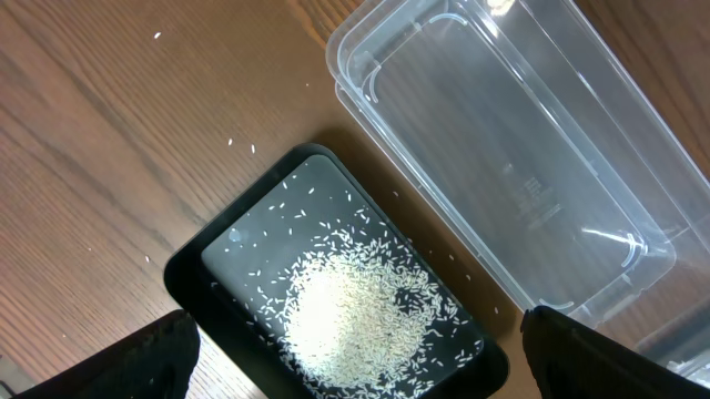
Prompt: How far should you strafe to line up with the black tray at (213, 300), in inches?
Response: left: 5.4

Prompt: From the camera, how far is the black tray, in inches? Leave out the unit.
Response: 13.6

